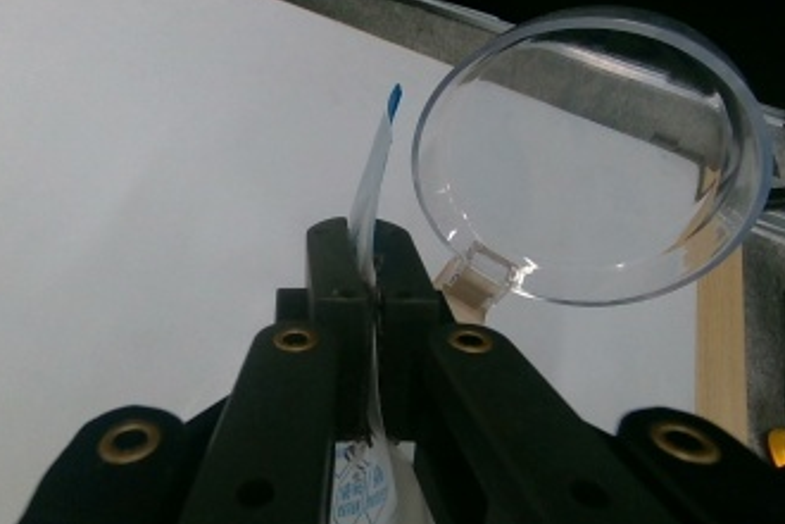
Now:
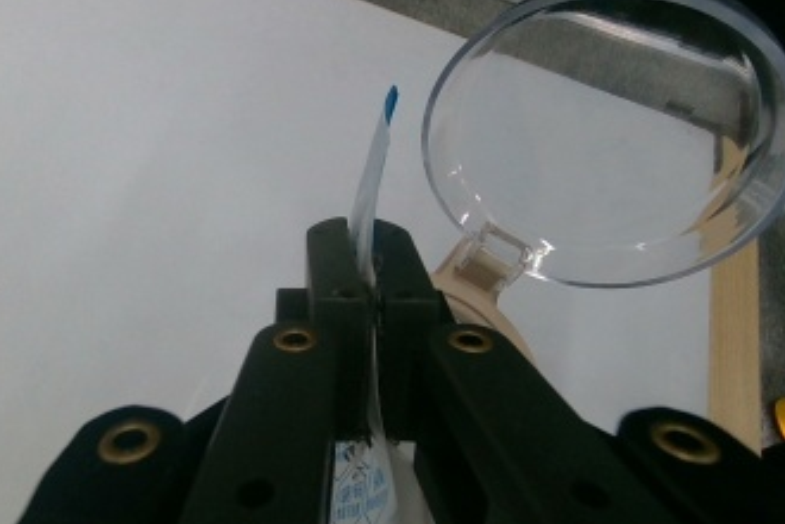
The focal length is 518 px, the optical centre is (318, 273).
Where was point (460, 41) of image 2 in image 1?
[448, 68]
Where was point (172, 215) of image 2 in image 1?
[169, 231]
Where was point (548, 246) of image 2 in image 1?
[532, 265]
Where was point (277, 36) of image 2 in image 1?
[276, 62]
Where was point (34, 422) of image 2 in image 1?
[24, 433]
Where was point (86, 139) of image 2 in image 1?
[87, 155]
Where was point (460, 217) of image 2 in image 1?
[447, 235]
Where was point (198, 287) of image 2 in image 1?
[192, 302]
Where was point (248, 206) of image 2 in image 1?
[244, 224]
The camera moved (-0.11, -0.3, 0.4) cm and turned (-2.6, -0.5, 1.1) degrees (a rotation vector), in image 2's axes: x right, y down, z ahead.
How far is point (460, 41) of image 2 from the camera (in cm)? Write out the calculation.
Same point in image 1: (448, 68)
Lens distortion: small
Without the rotation = (448, 68) rotated by (2.6, 0.5, -1.1) degrees = (451, 37)
Shift in x = 451 - 460 = -9 px, too small to triangulate
Depth ~ 34.9 cm
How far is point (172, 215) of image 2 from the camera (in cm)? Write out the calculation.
Same point in image 1: (169, 231)
Lens distortion: small
Without the rotation = (169, 231) rotated by (2.6, 0.5, -1.1) degrees = (172, 210)
Shift in y = 210 - 215 = -5 px, too small to triangulate
Depth ~ 26.7 cm
